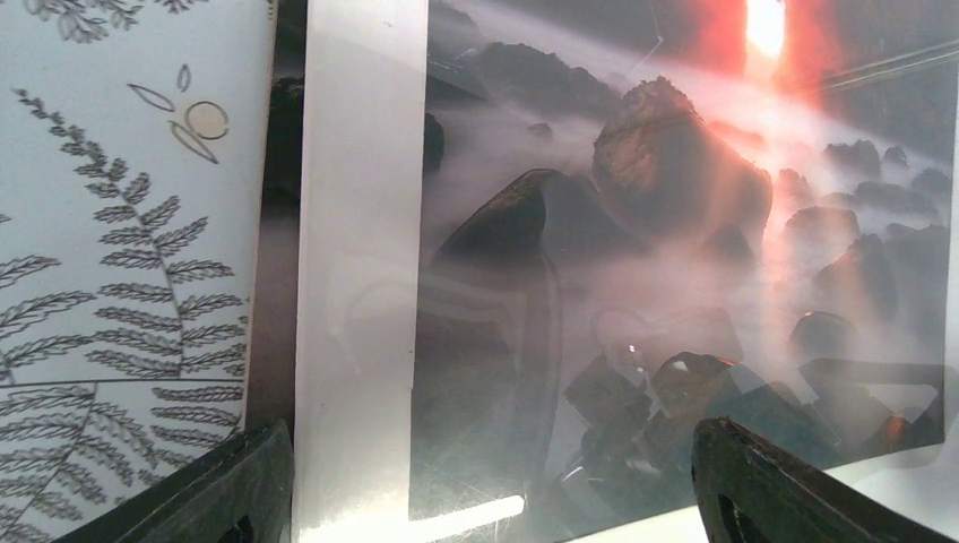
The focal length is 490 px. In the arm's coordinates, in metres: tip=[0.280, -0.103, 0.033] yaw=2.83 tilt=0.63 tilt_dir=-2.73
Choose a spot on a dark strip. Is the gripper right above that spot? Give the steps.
Dark strip: pixel (277, 226)
Spot straight below the gripper: (442, 412)
Gap right in the image: about -0.035 m
Gap up in the image: about 0.043 m
Image right, in the arm's axes = (cos(yaw), sin(yaw)) = (cos(2.83), sin(2.83)) = (-0.952, 0.307)
Image up, in the arm's axes = (-sin(yaw), cos(yaw)) = (-0.307, -0.952)
Move = gap right * image right + gap up * image up = -0.035 * (-0.952, 0.307) + 0.043 * (-0.307, -0.952) = (0.020, -0.052) m
Target = tip + move = (0.280, -0.103) + (0.020, -0.052) = (0.300, -0.155) m
Distance to move = sqrt(0.020^2 + (-0.052)^2) = 0.056 m
Lined up (within 0.02 m)? 0.056 >= 0.02, so no
